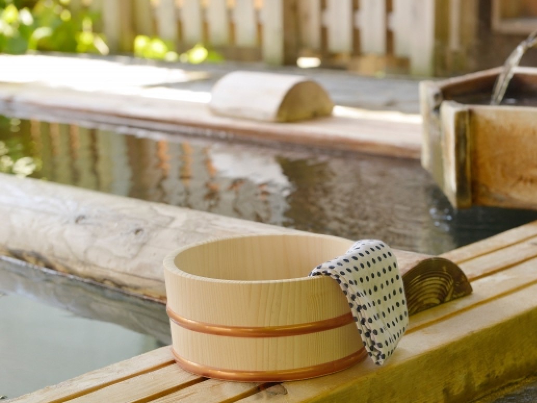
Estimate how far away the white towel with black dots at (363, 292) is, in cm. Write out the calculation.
Endpoints: (317, 265), (387, 360)
Actual size ≈ 14.7 cm
Size in the image = √((387 − 317)² + (360 − 265)²) = 118 px
Focal length ≈ 2100 px
Depth = focal length × actual size ÷ size in the image = 2100 × 14.7 ÷ 118 = 261.6 cm
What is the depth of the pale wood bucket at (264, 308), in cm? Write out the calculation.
Endpoints: (166, 309), (351, 309)
Actual size ≈ 22.9 cm
Size in the image = 351 − 166 = 185 px
Depth = focal length × actual size ÷ size in the image = 2100 × 22.9 ÷ 185 = 259.9 cm
